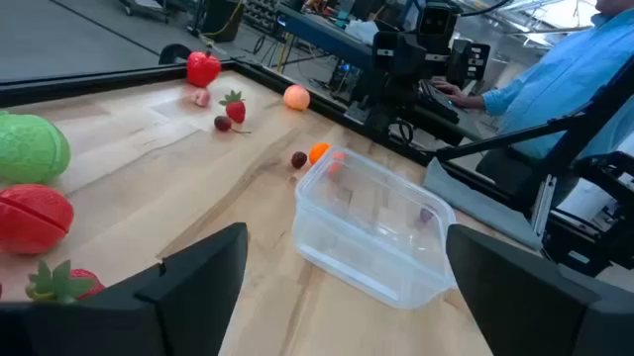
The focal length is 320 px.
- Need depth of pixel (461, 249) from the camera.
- 0.098 m
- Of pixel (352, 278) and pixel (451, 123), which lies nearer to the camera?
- pixel (352, 278)
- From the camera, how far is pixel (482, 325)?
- 0.087 m
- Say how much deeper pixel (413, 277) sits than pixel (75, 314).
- 0.216 m
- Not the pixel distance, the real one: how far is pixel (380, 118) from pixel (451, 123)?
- 0.162 m
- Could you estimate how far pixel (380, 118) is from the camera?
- 0.659 m
